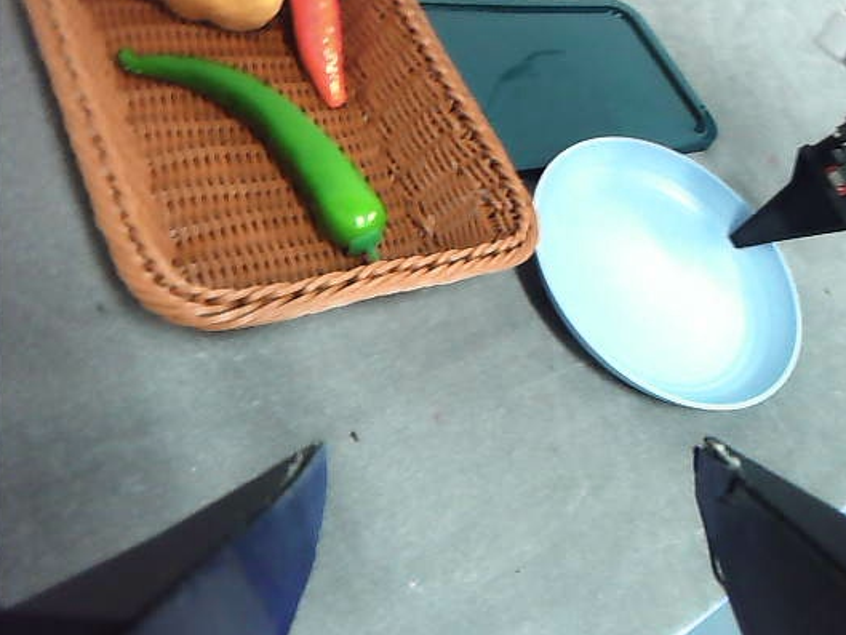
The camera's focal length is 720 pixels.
[request] Give me the side offset to the pepper near [279, 133], measured from the fingertips. Answer in mm.
[reply] Left by 117 millimeters
[request] Side offset from my fingertips to the plate near [670, 277]? Answer in mm.
[reply] Right by 105 millimeters
[request] In its own camera frame, must the tool tip rise or drop to point straight at the pepper near [279, 133]?
[reply] Up
[request] How much does the wrist need to advance for the fingertips to be even with the plate near [670, 277]? Answer in mm.
[reply] About 350 millimeters
[request] how far left or right do the fingers have to go to be in line with the wicker basket near [183, 293]
Answer in mm.
[reply] Left by 123 millimeters
[request] What's the forward offset of the wicker basket near [183, 293] from the fingertips along the tool axis? Answer in mm.
[reply] About 142 millimeters
